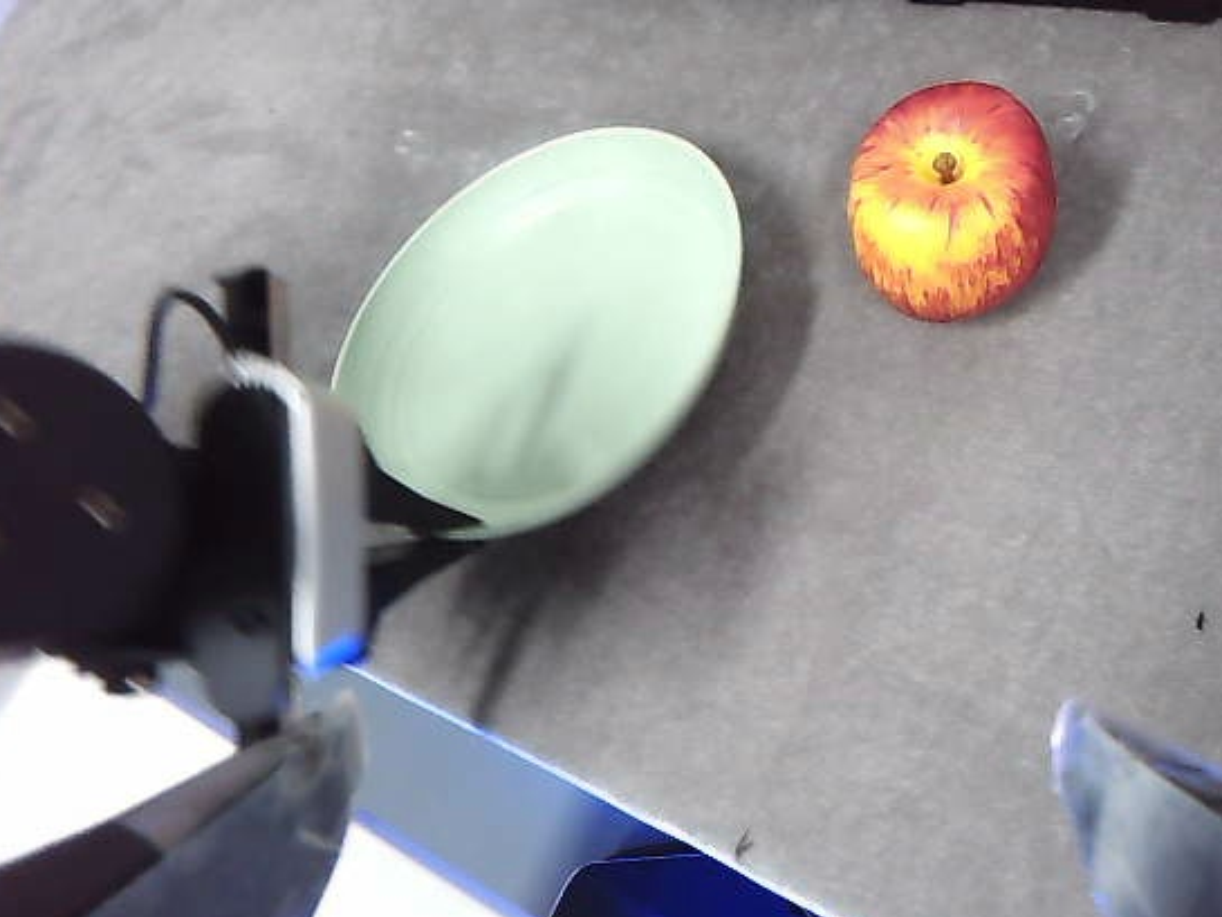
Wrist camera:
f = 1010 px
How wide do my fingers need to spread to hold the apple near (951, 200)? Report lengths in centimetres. 6.6
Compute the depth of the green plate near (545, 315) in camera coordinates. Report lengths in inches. 17.8
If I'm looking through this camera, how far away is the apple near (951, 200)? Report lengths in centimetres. 32.0
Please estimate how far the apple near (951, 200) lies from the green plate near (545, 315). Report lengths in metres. 0.200
